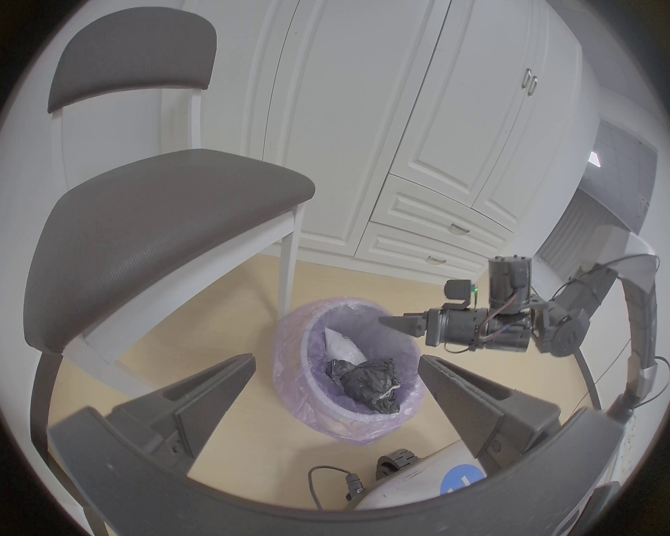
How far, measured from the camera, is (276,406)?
37.0 centimetres

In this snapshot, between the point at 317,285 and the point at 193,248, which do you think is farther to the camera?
the point at 317,285

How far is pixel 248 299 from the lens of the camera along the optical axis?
1.881 feet

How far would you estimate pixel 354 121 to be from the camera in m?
0.43

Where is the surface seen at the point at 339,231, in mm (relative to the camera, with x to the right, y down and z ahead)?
(16, -141, 685)

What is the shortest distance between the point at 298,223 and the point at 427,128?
1.680ft

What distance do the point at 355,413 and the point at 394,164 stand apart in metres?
0.64

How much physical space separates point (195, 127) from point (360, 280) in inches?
30.89

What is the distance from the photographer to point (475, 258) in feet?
2.61

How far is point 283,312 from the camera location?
468 millimetres

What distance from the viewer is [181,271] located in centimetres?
14.0

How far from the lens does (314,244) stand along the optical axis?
2.369ft

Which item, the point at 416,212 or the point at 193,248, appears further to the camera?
the point at 416,212

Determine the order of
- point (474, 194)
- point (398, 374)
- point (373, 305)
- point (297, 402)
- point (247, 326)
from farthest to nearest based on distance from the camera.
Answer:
point (474, 194) → point (247, 326) → point (373, 305) → point (398, 374) → point (297, 402)

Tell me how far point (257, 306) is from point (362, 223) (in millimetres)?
477

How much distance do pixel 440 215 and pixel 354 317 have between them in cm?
55.6

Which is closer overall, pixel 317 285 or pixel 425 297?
pixel 317 285

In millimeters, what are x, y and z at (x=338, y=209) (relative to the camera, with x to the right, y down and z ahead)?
(12, -209, 624)

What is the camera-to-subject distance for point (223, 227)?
144mm

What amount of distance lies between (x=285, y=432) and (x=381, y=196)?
0.74 metres

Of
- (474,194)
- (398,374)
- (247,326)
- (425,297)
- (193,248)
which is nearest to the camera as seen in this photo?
(193,248)

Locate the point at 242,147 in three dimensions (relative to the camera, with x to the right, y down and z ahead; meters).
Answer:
(-0.285, -0.374, 0.457)

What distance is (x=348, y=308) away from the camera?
358mm
